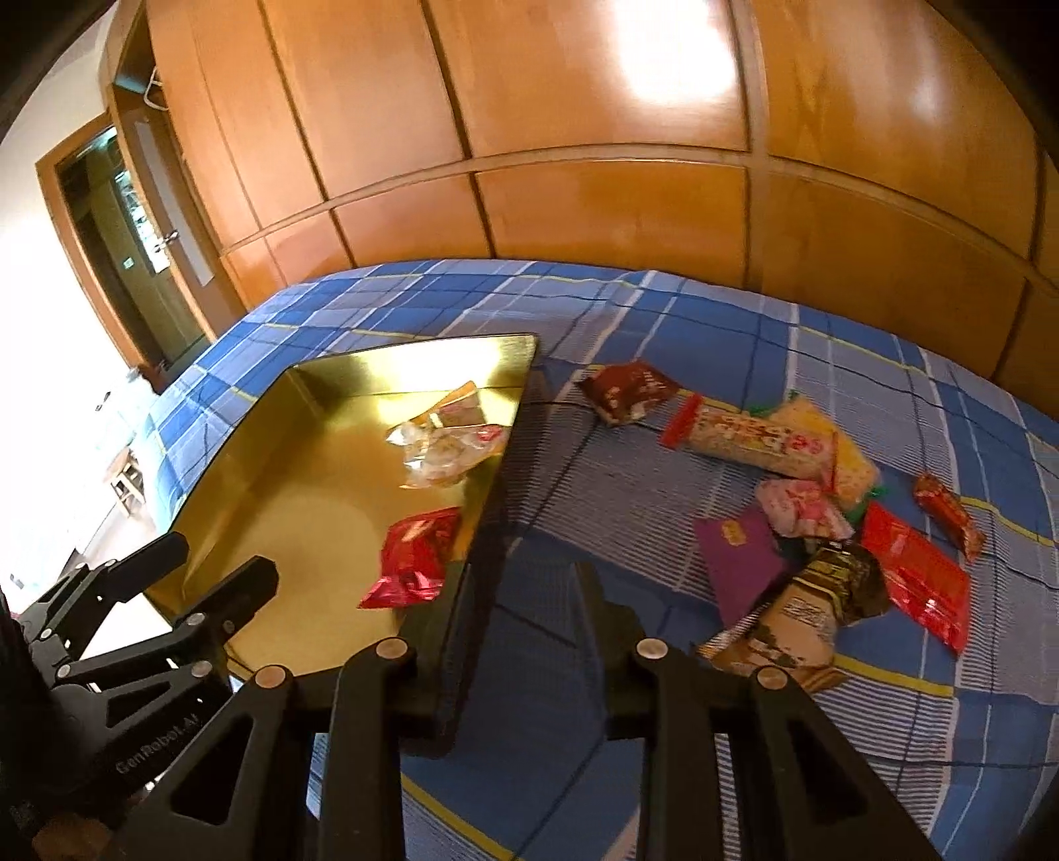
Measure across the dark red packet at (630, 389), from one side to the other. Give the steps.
Real size ≈ 4.1 cm
Edge pixels: (613, 364), (647, 412)
Size in the image = sqrt((647 - 613)^2 + (412 - 364)^2) = 59 px
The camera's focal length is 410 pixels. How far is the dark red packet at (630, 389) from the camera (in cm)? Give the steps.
Depth = focal length * real size / size in the image = 410 * 4.1 / 59 = 28.5 cm
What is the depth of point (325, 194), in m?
0.627
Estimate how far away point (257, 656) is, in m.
0.211
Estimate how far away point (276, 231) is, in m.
0.784
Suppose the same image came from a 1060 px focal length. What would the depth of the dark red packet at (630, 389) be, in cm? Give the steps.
Depth = focal length * real size / size in the image = 1060 * 4.1 / 59 = 73.7 cm
